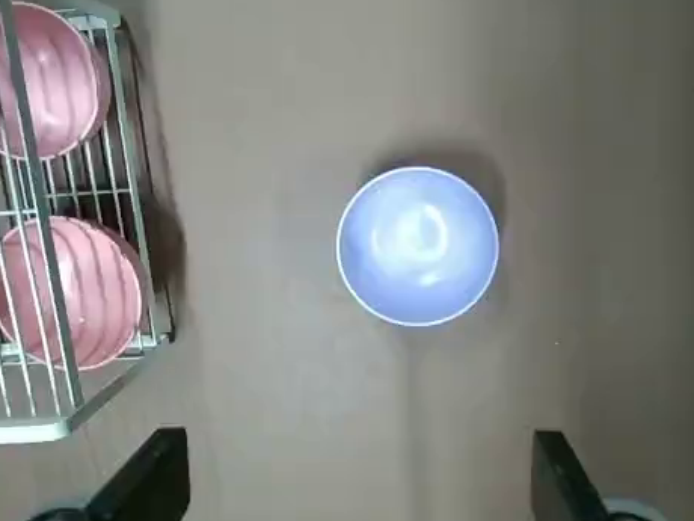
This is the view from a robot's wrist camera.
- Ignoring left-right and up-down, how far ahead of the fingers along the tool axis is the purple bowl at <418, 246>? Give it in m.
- About 0.377 m along the axis.
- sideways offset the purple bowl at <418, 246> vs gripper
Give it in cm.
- Close to 2.3 cm to the right.
